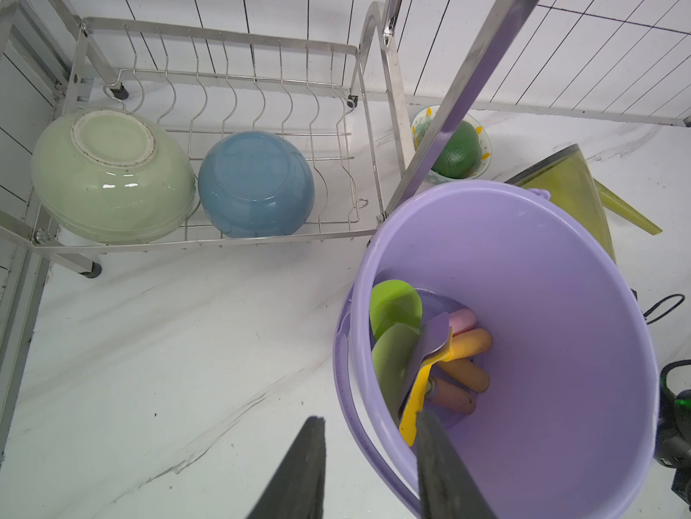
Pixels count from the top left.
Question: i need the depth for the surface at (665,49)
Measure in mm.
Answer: It's 448 mm away.

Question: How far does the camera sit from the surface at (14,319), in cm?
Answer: That's 29.6 cm.

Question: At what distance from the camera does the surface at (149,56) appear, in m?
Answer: About 0.370 m.

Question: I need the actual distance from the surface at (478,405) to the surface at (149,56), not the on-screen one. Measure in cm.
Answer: Roughly 54.3 cm in a straight line.

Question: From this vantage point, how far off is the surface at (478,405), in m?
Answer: It's 0.309 m away.

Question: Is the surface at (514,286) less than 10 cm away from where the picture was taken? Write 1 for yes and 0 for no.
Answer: 0

